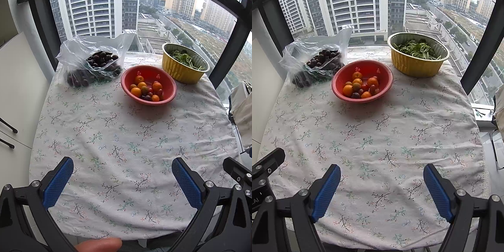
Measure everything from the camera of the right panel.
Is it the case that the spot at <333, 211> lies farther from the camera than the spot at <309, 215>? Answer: yep
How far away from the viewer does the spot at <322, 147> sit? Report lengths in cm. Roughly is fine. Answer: 37 centimeters
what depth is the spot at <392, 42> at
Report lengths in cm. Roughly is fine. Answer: 47 centimeters
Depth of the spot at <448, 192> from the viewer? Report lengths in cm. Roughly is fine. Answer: 8 centimeters
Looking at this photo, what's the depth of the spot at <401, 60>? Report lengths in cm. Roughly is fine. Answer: 43 centimeters
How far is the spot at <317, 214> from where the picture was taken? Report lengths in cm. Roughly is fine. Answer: 7 centimeters
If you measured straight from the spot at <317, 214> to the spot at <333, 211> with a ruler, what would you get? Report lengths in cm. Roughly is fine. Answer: 29 centimeters
